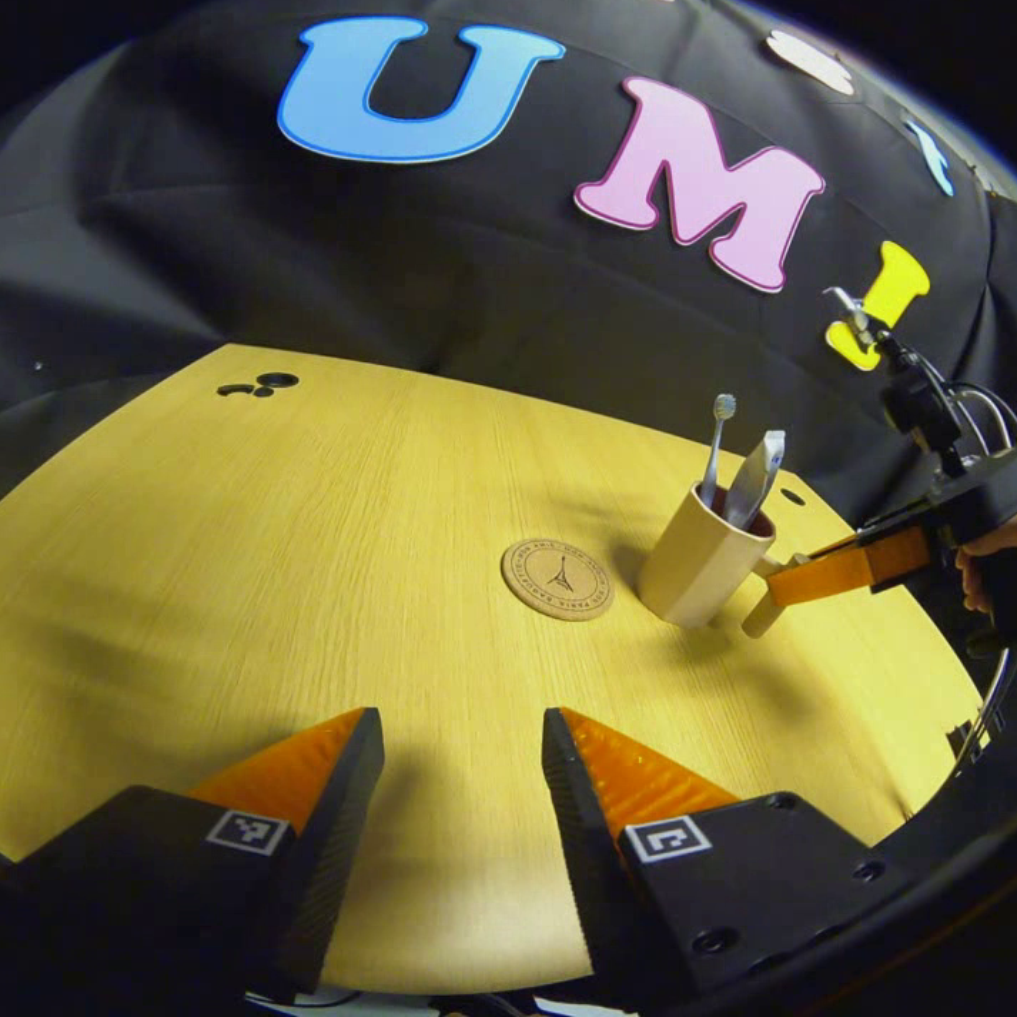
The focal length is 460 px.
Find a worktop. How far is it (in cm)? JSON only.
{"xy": [246, 561], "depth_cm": 27.0}
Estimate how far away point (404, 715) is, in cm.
21.1
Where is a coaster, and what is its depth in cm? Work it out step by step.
Location: (558, 578)
Edges: (505, 553), (609, 605)
Size in the image = sqrt((609 - 505)^2 + (605 - 553)^2) = 116 px
Real size: about 9.0 cm
Depth = focal length * real size / size in the image = 460 * 9.0 / 116 = 35.7 cm
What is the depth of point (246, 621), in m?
0.232
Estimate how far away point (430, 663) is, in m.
0.244
